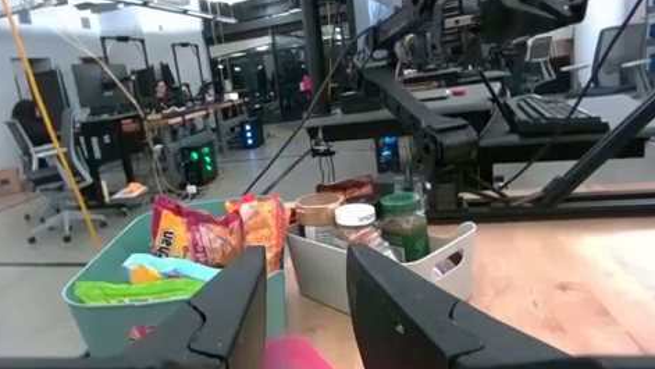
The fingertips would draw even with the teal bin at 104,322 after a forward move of 0.184 m.
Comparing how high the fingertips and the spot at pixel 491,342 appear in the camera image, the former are higher.
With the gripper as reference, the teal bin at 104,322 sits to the left.
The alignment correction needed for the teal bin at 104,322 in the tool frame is 0.128 m to the left and 0.159 m down.
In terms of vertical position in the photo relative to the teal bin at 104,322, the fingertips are further up.
